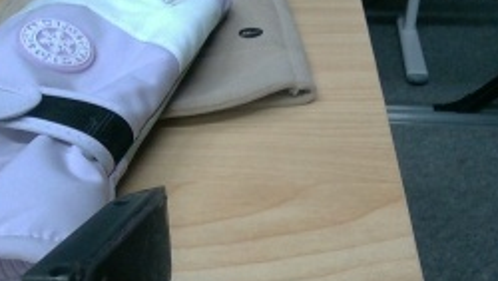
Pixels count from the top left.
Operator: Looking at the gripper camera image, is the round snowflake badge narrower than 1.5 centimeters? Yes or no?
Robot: No
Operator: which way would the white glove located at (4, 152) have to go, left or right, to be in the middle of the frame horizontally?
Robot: Right
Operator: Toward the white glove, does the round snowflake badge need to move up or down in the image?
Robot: Down
